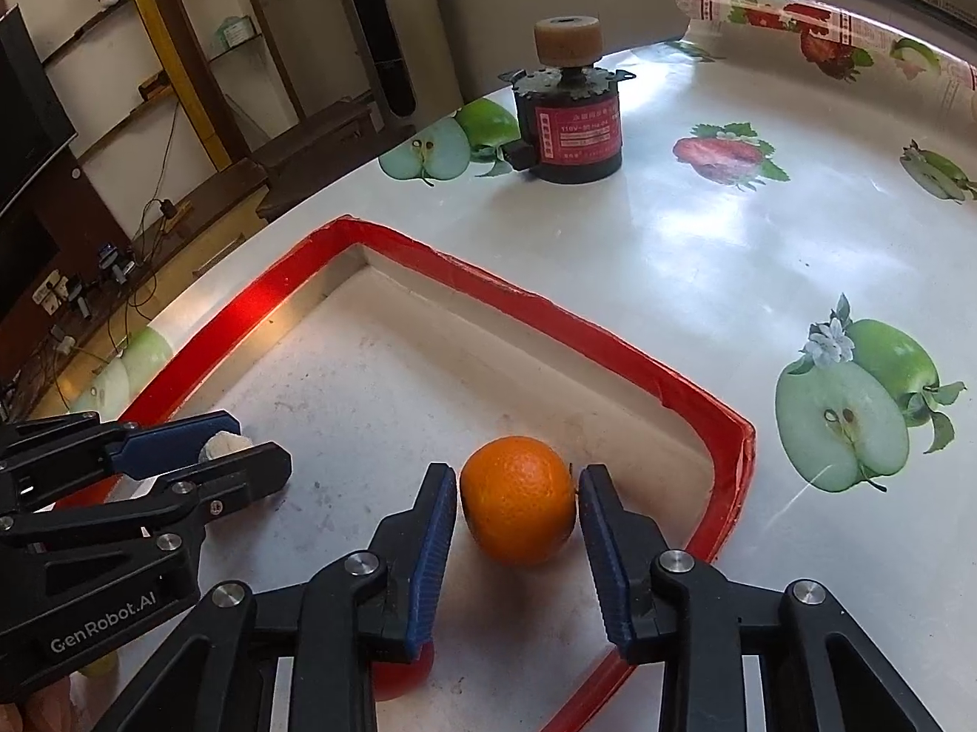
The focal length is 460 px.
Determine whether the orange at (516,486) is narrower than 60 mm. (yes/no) Yes
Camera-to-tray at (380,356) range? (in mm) 184
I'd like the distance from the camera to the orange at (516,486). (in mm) 104
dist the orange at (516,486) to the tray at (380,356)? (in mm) 102
